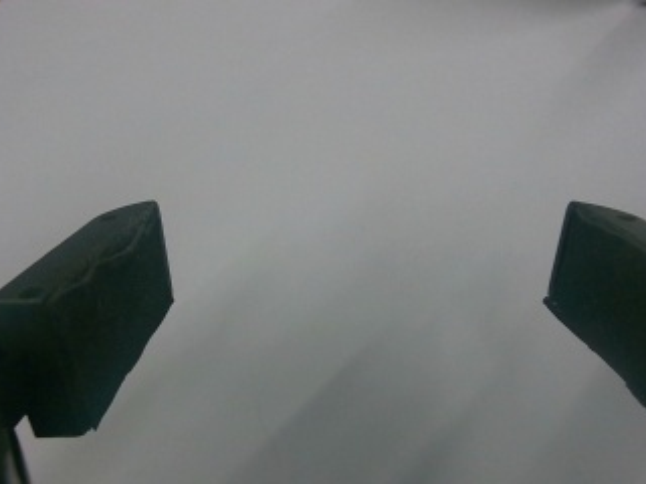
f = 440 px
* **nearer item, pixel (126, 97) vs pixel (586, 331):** pixel (586, 331)
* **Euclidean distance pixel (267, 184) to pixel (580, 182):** 5 in
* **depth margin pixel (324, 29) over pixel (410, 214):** 3 in
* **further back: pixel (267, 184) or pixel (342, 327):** pixel (267, 184)
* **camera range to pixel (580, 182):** 6 in
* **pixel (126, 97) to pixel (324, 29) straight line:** 4 in
